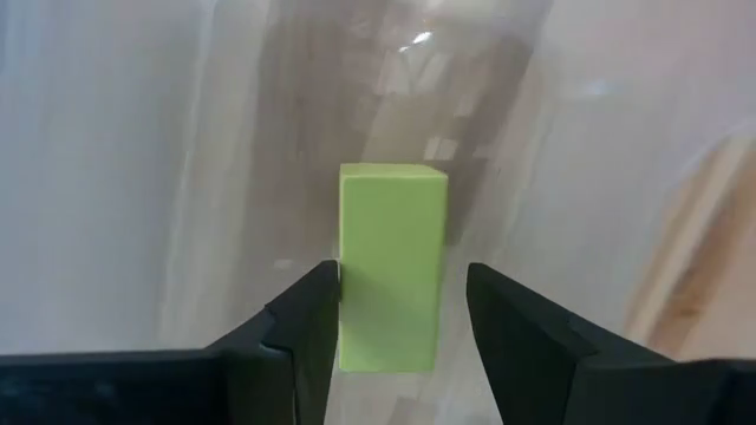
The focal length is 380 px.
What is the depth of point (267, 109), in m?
0.135
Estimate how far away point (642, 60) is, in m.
0.133
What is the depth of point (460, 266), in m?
0.150
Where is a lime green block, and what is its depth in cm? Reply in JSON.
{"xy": [390, 266], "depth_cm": 10.1}
